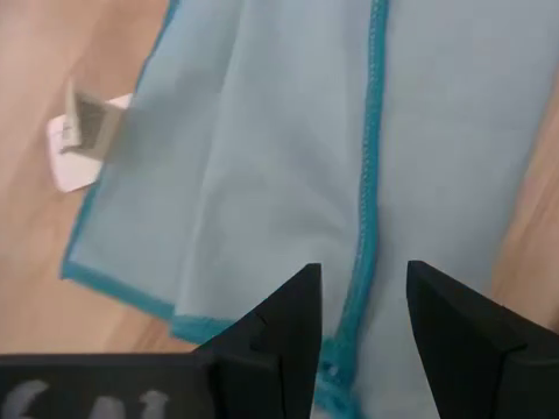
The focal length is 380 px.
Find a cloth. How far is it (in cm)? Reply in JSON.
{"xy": [232, 198], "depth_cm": 14.9}
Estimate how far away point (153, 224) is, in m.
0.155
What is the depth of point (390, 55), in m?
0.142
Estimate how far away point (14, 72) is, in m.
0.184
